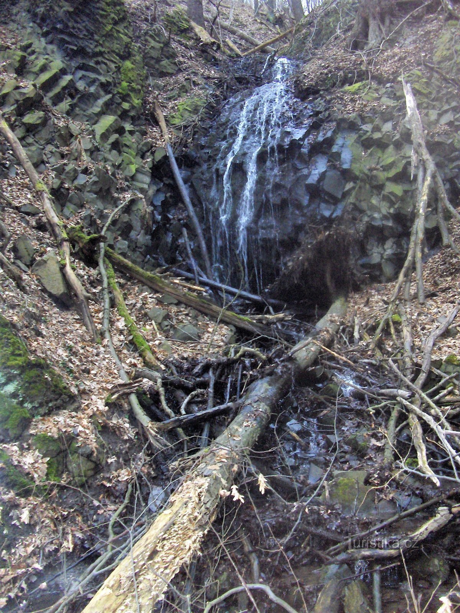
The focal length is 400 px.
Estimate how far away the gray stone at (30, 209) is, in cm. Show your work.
Opposite edges: (19, 206), (40, 213)
Actual size ≈ 36.8 cm
Size in pixels = sqrt((40 - 19)^2 + (213 - 206)^2) = 22 px
Depth = focal length * actual size / size in pixels = 400 * 36.8 / 22 = 669.1 cm
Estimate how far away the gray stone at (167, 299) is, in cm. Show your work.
Opposite edges: (157, 297), (177, 303)
Actual size ≈ 42.6 cm
Size in pixels = sqrt((177 - 157)^2 + (303 - 297)^2) = 21 px
Depth = focal length * actual size / size in pixels = 400 * 42.6 / 21 = 811.4 cm
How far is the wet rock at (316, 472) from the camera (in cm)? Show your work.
Opposite edges: (311, 462), (311, 484)
Actual size ≈ 27.2 cm
Size in pixels = 484 - 462 = 22 px
Depth = focal length * actual size / size in pixels = 400 * 27.2 / 22 = 494.5 cm
